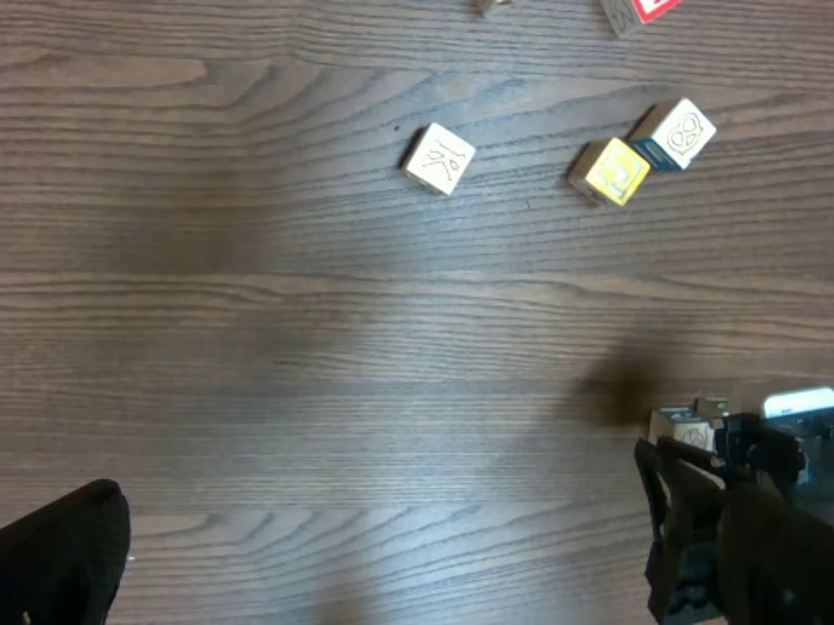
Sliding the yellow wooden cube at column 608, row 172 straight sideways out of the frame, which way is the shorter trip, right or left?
right

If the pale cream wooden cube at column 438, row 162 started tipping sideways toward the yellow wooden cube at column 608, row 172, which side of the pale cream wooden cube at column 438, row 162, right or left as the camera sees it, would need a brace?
right

